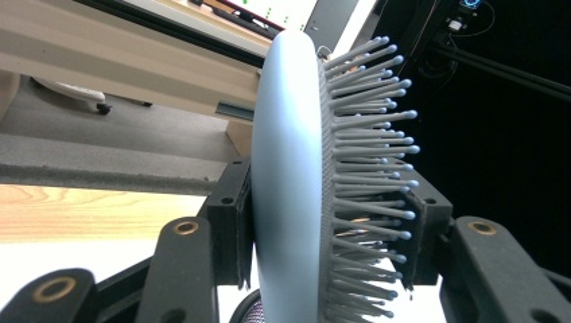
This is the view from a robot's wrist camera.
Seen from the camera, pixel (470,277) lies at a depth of 63 millimeters.
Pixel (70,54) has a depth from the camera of 1031 millimeters.
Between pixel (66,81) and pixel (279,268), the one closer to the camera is pixel (279,268).
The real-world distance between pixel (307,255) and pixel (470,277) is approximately 37 millimeters.
